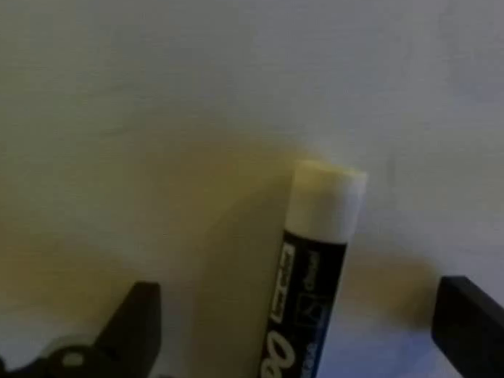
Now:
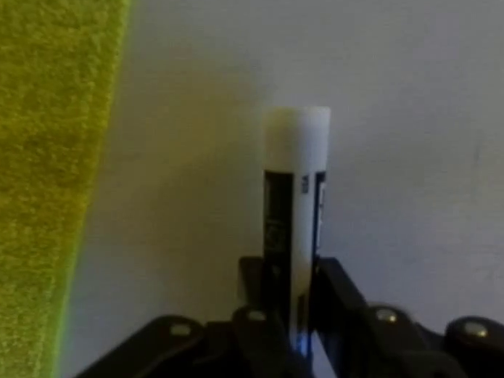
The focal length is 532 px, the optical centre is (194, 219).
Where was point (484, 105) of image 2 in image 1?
[393, 114]
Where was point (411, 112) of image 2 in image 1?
[315, 128]
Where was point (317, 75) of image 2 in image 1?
[205, 93]
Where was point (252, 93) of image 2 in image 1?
[130, 120]
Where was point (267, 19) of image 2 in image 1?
[138, 31]
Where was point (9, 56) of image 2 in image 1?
out of view
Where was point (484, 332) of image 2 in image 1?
on the gripper
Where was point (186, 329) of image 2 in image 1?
on the gripper
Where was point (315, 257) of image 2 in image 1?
moved
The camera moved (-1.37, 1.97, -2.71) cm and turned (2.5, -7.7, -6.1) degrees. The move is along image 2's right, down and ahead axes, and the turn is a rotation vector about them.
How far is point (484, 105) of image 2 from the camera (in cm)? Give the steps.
Match in image 1: (393, 114)
Lens distortion: small
Without the rotation = (393, 114) rotated by (-2.5, 7.7, 6.1) degrees = (487, 159)
Shift in y = 159 - 105 = 54 px
Pixels from centre = 159 - 219 = -60 px
Depth = (focal length · move down - pixels from centre · move ahead) / shift = (532 · 1.97 - (-60) · (-2.71)) / 54 = (1048.04 - 162.6) / 54 = 885.44 / 54 = 16.4 cm
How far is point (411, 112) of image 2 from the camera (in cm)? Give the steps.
Match in image 1: (315, 128)
Lens distortion: small
Without the rotation = (315, 128) rotated by (-2.5, 7.7, 6.1) degrees = (400, 166)
Shift in y = 166 - 112 = 54 px
Pixels from centre = 166 - 219 = -53 px
Depth = (focal length · move down - pixels from centre · move ahead) / shift = (532 · 1.97 - (-53) · (-2.71)) / 54 = (1048.04 - 143.63) / 54 = 904.41 / 54 = 16.7 cm
